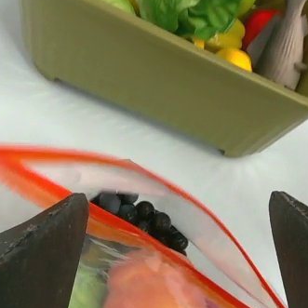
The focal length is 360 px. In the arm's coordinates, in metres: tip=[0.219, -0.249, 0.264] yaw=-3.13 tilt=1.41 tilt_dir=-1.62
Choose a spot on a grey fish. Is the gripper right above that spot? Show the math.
Grey fish: at (288, 25)
Spot straight below the gripper: (90, 295)
Error right in the image ≈ 0.207 m
Error up in the image ≈ 0.341 m
Image right, in the arm's axes = (cos(yaw), sin(yaw)) = (cos(-3.13), sin(-3.13)) = (-1.000, -0.012)
Image up, in the arm's axes = (-sin(yaw), cos(yaw)) = (0.012, -1.000)
Move = error right · image right + error up · image up = 0.207 · (-1.000, -0.012) + 0.341 · (0.012, -1.000) = (-0.203, -0.343) m
Goal = tip + move = (0.219, -0.249) + (-0.203, -0.343) = (0.016, -0.592) m
Length of the move = √((-0.203)² + (-0.343)²) = 0.399 m
Lined up (within 0.02 m)? 0.399 ≥ 0.02, so no
